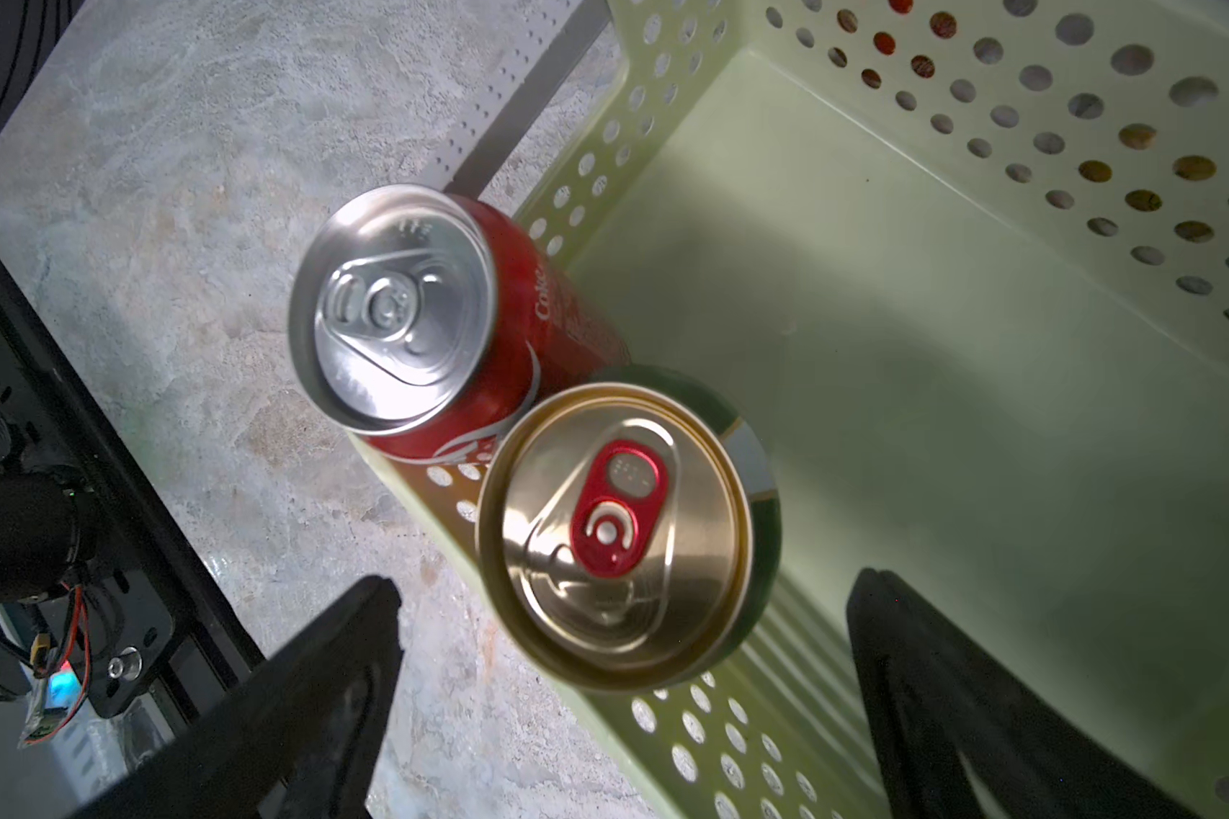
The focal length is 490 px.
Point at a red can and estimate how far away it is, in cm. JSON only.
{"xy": [441, 327], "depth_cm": 10.5}
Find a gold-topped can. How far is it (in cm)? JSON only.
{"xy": [629, 504], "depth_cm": 8.9}
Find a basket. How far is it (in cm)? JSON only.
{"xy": [941, 192], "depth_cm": 19.1}
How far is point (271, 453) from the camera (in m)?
0.252
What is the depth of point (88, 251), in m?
0.310
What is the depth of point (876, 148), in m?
0.199
